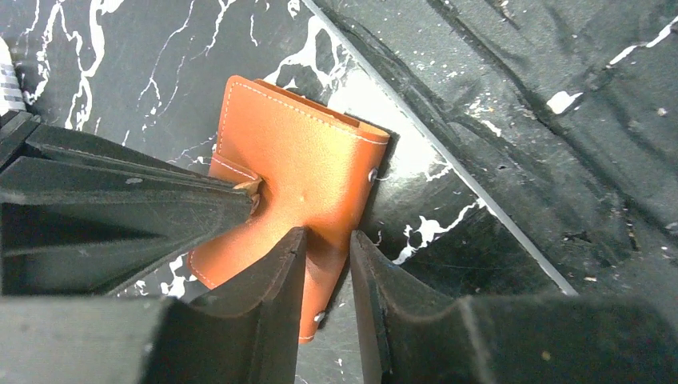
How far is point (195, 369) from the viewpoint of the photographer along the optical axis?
4.0 centimetres

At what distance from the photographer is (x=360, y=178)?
0.134 m

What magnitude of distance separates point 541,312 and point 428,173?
0.104 meters

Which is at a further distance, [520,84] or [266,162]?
[266,162]

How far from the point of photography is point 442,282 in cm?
13.9

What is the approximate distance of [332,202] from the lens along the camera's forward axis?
0.456 ft

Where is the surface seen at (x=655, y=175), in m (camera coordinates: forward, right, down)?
(0.106, 0.100, -0.006)

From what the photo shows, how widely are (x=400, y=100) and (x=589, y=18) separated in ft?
0.209

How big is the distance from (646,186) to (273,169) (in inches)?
5.16

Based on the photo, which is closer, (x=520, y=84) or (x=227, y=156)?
(x=520, y=84)

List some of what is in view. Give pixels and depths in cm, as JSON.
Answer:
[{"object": "card holder", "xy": [304, 156], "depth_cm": 14.0}]

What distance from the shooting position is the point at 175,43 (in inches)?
7.17

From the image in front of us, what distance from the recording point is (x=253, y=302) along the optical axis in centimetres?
7.3

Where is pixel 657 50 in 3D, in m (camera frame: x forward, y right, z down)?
(0.100, 0.095, -0.042)

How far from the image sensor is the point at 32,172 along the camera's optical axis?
10.7cm

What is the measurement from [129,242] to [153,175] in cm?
2.7

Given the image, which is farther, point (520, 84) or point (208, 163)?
point (208, 163)

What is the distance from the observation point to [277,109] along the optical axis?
0.139 metres
